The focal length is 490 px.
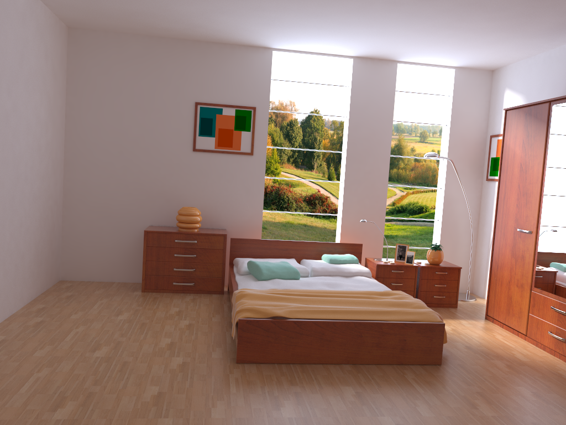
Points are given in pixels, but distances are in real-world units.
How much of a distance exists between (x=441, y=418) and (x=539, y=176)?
7.66ft

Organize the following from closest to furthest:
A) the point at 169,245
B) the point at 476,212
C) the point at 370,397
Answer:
the point at 370,397
the point at 169,245
the point at 476,212

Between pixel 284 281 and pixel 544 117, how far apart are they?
254 centimetres

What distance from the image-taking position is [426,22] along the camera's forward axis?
412 centimetres

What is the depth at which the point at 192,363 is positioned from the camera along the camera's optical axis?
3.16 meters

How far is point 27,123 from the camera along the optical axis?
4021 mm

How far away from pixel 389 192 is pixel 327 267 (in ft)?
10.5

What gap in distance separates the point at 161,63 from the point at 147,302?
246 centimetres

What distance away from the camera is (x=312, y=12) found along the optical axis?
403 cm

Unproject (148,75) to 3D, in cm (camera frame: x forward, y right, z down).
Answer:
(510, -140, -142)

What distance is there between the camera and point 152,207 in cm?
522

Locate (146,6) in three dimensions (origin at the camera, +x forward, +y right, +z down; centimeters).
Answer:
(416, -116, -174)

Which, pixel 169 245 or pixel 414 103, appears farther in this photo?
pixel 414 103

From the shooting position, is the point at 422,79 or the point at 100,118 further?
the point at 422,79

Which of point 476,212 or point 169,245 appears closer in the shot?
point 169,245

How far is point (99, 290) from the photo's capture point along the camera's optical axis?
4.83 metres

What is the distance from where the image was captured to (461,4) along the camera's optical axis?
3652mm

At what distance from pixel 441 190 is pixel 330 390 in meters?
3.49

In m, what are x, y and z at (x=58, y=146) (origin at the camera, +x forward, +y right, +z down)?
(4.87, -2.23, -0.66)

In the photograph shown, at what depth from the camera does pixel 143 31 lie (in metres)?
4.94

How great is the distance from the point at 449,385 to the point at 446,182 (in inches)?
121

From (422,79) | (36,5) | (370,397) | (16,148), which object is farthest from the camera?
(422,79)

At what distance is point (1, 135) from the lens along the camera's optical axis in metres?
3.55
